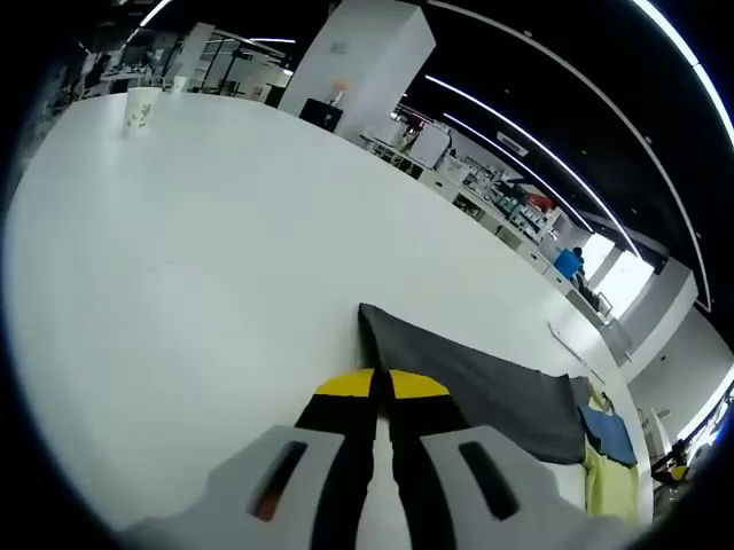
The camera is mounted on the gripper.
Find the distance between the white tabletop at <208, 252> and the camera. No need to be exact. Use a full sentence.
The range from the camera to the white tabletop at <208, 252> is 15 centimetres.
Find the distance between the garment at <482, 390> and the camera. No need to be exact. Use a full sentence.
The range from the camera to the garment at <482, 390> is 17 centimetres.
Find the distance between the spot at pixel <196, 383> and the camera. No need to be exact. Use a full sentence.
The range from the camera to the spot at pixel <196, 383> is 8 centimetres.
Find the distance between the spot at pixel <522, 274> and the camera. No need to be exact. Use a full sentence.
The range from the camera to the spot at pixel <522, 274> is 65 centimetres.
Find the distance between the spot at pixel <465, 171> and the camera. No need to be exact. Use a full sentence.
The range from the camera to the spot at pixel <465, 171> is 205 centimetres.
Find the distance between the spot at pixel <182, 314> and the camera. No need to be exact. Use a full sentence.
The range from the camera to the spot at pixel <182, 314> is 11 centimetres.
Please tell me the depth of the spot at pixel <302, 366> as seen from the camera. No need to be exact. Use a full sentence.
From the viewpoint of this photo, the spot at pixel <302, 366> is 13 centimetres away.
